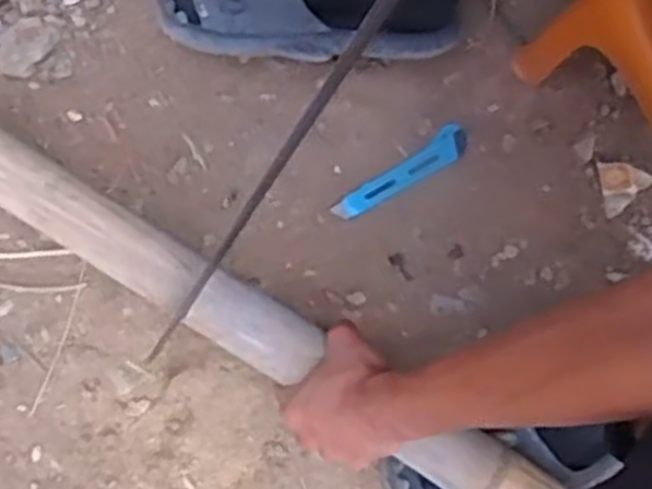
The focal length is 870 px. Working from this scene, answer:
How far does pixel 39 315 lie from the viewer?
31.94 inches

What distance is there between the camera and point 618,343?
44.0cm

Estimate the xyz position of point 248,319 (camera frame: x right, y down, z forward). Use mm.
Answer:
(-63, 60, 701)

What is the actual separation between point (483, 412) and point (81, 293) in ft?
1.416

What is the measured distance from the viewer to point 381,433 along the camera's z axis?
64.7 centimetres

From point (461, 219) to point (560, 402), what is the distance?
38.6cm

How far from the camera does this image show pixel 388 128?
2.861 ft

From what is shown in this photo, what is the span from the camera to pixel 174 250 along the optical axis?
27.85 inches

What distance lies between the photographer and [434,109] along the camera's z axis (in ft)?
2.888

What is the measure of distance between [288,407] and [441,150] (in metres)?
0.309

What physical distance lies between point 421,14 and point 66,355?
468mm

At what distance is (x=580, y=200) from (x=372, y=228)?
20.7 centimetres

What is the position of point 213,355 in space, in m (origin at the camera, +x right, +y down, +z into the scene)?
(-0.106, 0.103, 0.808)

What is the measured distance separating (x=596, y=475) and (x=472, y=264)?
21.9 centimetres

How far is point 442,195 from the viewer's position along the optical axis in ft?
2.807

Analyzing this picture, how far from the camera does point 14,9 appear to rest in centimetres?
85.7

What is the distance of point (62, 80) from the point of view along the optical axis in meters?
0.850

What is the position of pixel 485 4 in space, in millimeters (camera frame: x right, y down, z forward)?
(167, -252, 913)
